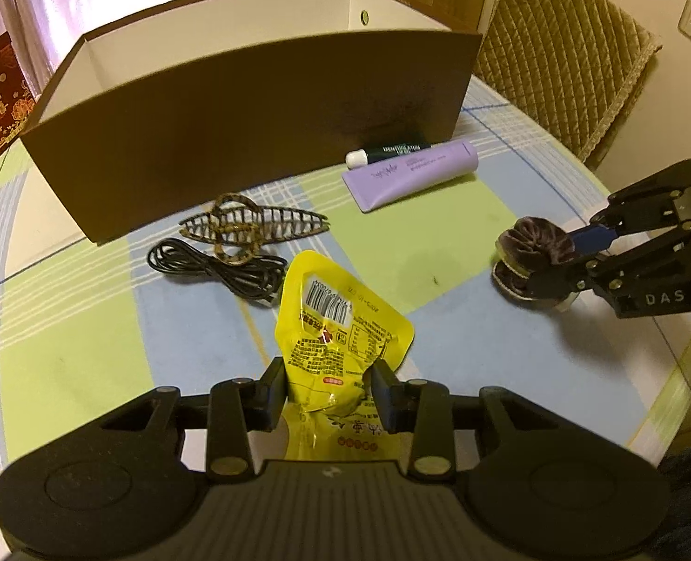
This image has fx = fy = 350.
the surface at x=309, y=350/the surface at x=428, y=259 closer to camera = The surface at x=309, y=350.
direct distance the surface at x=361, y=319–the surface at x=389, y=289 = 5.8 cm.
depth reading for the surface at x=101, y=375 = 17.6 cm.
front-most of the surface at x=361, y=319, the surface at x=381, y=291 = The surface at x=361, y=319.
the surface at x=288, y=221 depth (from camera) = 24.3 cm.
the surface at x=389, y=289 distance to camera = 22.2 cm.
